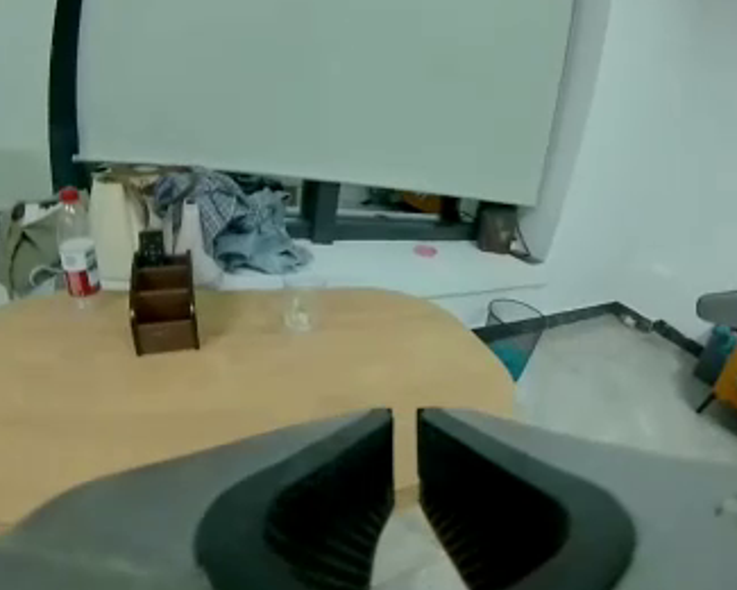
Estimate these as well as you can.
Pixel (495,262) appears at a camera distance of 133.8 cm.
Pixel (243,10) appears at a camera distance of 69.8 cm.
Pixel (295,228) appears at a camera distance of 117.1 cm.
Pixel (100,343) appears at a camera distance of 49.4 cm.
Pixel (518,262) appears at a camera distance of 136.7 cm.
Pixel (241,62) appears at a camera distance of 78.1 cm.
